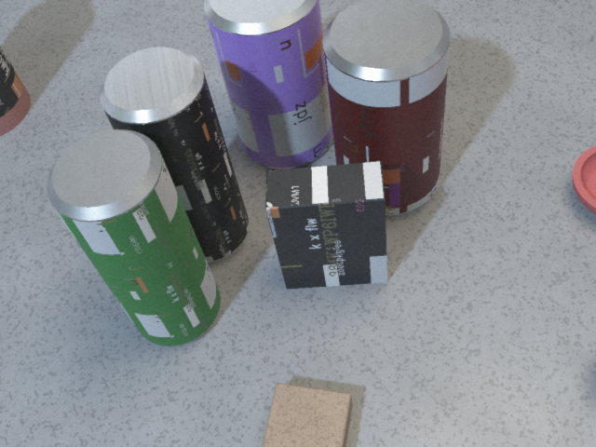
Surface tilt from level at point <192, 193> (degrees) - 90°
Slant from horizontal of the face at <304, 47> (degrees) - 90°
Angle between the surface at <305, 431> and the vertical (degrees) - 90°
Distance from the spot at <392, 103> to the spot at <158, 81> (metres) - 0.118 m
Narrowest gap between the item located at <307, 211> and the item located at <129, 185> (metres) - 0.040 m
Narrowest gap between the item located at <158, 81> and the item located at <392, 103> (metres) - 0.063 m
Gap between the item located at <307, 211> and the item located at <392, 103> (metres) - 0.021 m
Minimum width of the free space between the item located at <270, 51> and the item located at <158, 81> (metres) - 0.033 m
